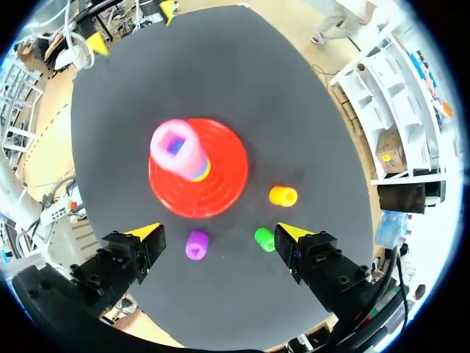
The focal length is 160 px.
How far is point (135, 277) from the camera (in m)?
0.06
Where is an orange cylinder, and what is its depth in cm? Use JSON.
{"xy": [284, 196], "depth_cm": 21.9}
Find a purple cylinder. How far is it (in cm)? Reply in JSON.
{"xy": [198, 240], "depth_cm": 21.4}
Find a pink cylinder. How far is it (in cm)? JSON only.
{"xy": [175, 140], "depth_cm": 10.8}
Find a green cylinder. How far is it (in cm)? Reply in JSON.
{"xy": [263, 237], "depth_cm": 23.0}
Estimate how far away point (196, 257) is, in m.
0.20
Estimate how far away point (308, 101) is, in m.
0.28
